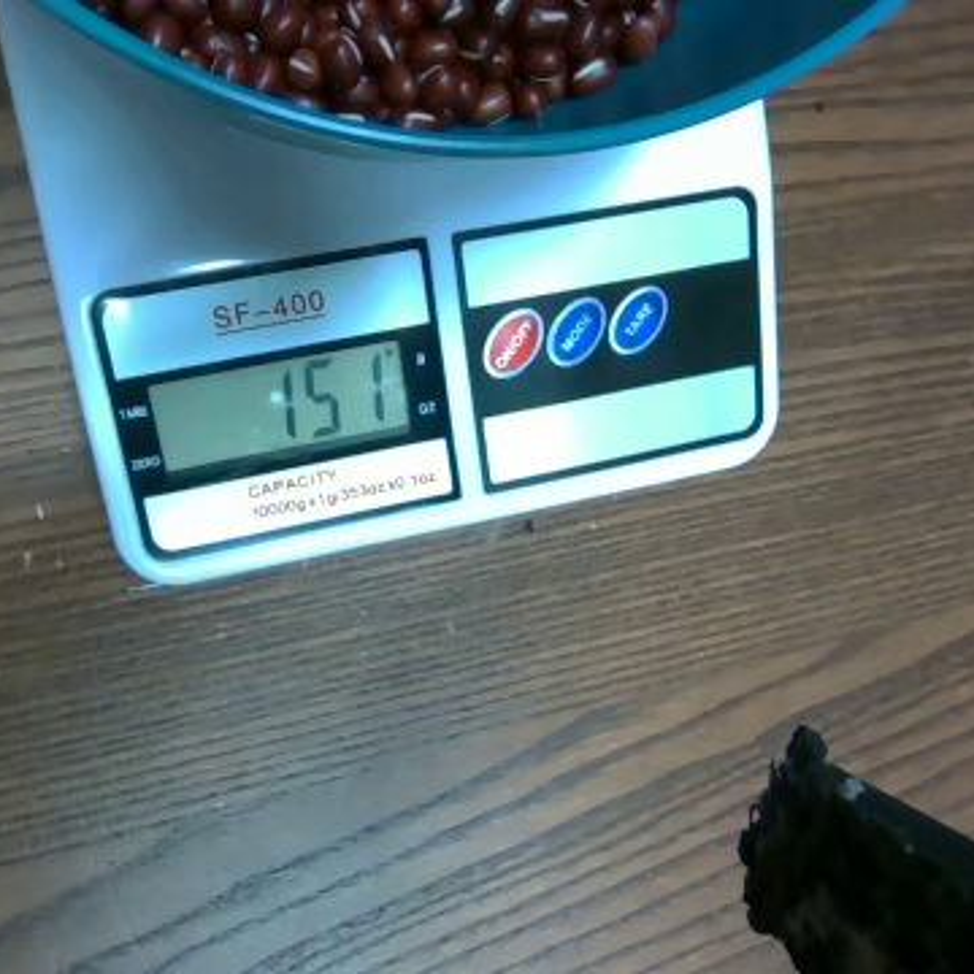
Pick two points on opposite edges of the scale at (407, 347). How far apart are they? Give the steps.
Actual span ≈ 15.2 cm
Edges: (61, 298), (767, 157)
Span in pixels = sqrt((767 - 61)^2 + (298 - 157)^2) = 720 px
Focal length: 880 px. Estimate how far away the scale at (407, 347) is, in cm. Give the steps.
Depth = focal length * actual span / span in pixels = 880 * 15.2 / 720 = 18.6 cm
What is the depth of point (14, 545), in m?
0.194
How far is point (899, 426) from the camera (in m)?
0.227
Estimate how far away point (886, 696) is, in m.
0.236
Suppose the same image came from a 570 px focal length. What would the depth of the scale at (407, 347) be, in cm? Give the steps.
Depth = focal length * actual span / span in pixels = 570 * 15.2 / 720 = 12.0 cm
